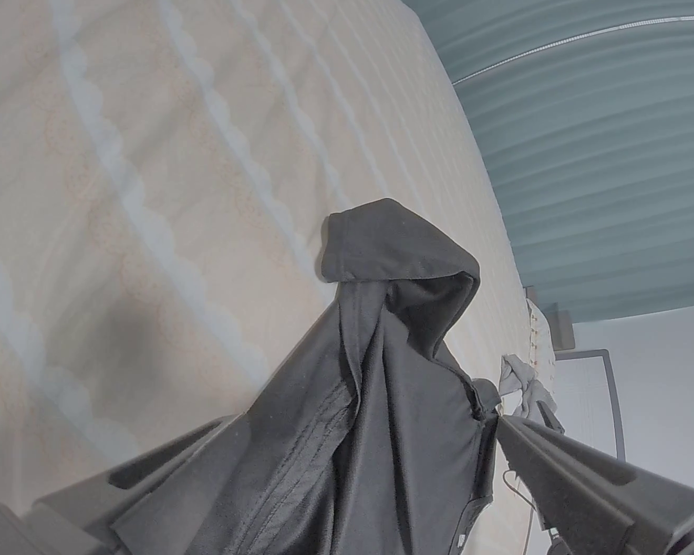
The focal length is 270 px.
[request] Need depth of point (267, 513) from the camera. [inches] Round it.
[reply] 5in
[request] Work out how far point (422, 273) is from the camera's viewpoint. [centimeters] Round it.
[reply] 18cm
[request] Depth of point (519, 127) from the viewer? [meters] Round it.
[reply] 1.09m
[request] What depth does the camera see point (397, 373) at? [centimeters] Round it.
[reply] 23cm
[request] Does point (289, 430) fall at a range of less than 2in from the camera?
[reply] no
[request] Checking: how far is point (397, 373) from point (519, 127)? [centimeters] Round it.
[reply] 144cm
